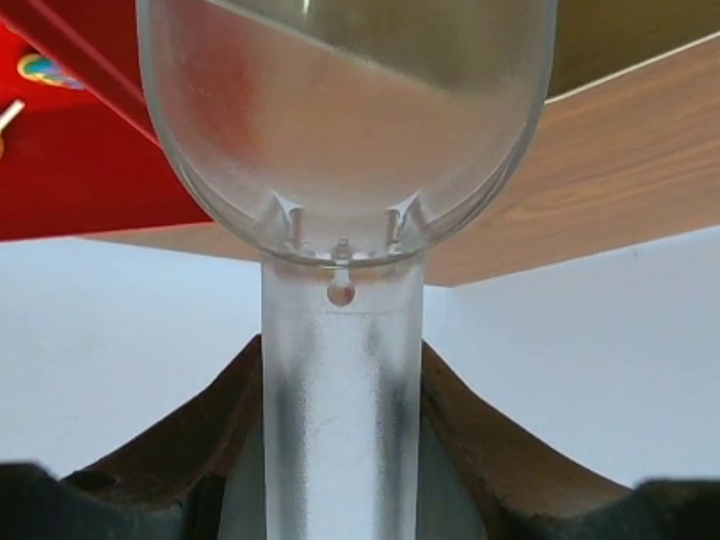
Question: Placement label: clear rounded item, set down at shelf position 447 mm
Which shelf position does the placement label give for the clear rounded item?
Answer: 447 mm

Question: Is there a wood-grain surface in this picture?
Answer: Yes, there is a brown wood-grain surface in view.

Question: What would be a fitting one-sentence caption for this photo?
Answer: A clear object with a rounded top and a straight stem stands before a wood-grain surface and a bright red area.

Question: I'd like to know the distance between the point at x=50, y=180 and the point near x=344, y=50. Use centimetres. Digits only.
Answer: 22.1

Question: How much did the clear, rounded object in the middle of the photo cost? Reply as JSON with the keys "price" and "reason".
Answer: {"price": null, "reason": "The photo doesn't show what it cost, so I can't tell."}

